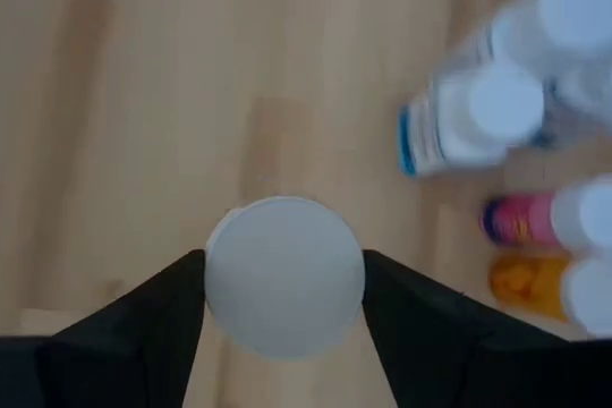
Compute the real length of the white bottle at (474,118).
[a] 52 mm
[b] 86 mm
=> b
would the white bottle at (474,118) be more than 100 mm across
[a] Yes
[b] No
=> b
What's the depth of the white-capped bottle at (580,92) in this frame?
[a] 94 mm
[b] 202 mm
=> b
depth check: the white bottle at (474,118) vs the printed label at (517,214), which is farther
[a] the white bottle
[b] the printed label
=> b
